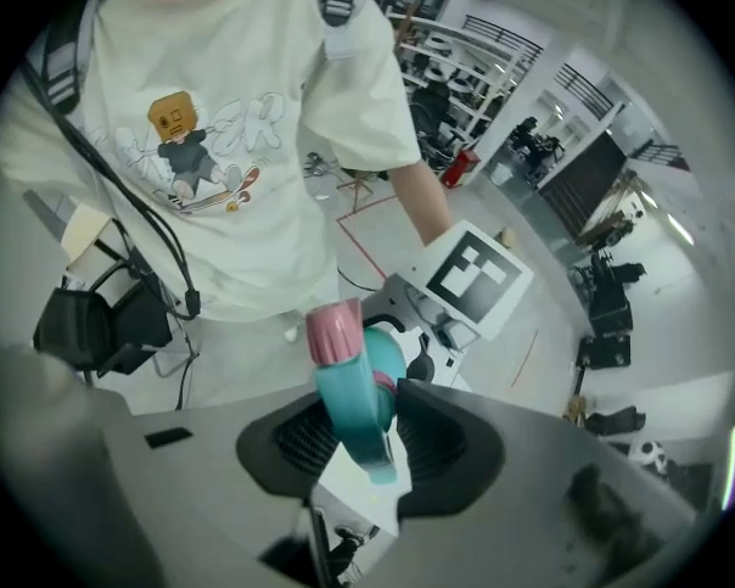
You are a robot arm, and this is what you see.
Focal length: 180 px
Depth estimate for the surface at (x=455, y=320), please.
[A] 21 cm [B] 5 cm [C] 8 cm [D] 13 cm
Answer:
D
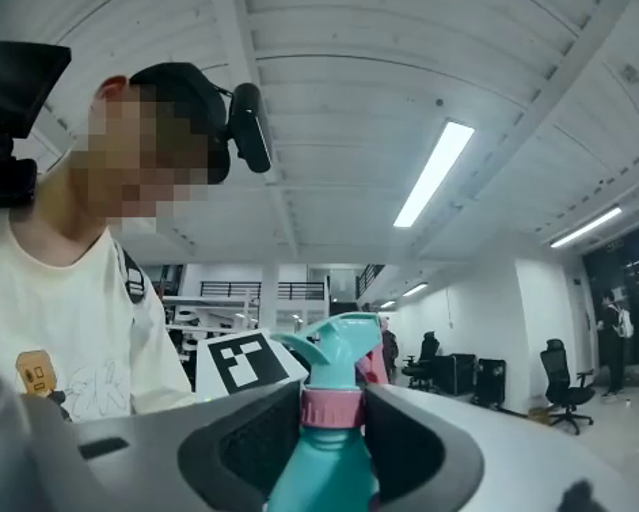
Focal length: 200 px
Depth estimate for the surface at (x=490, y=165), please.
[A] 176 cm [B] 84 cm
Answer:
A
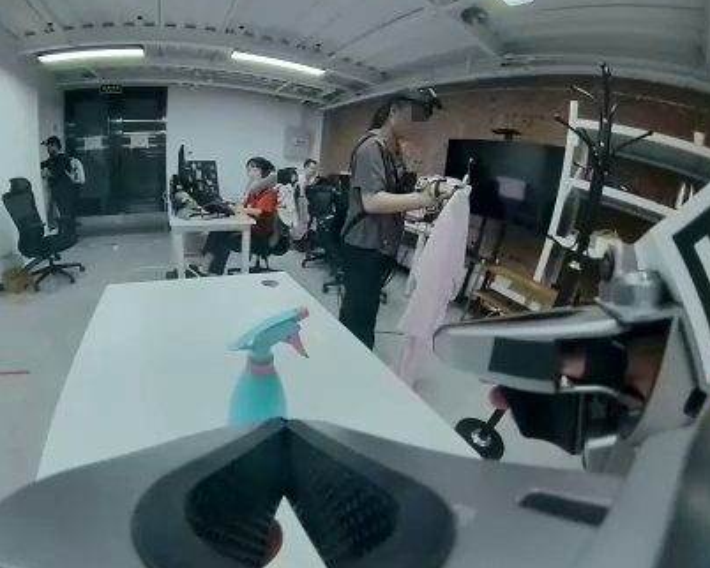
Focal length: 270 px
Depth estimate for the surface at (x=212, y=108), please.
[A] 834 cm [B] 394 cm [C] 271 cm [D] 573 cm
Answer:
B
